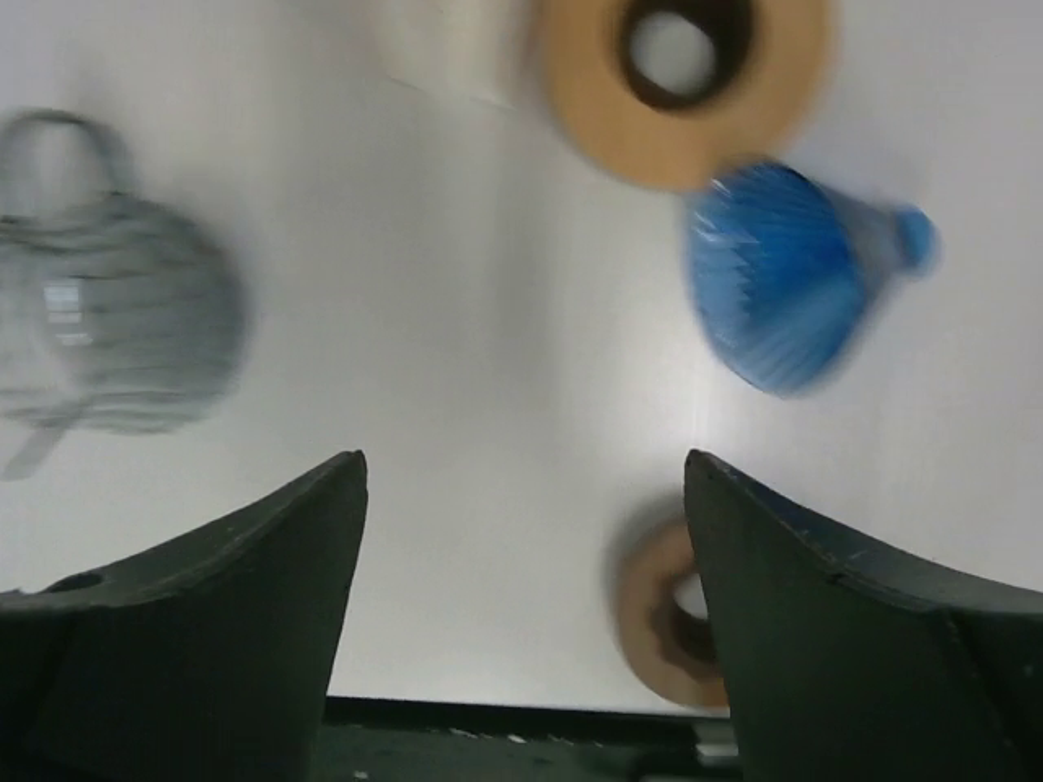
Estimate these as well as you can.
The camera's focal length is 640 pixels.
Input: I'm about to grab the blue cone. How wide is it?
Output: 8.5 centimeters.
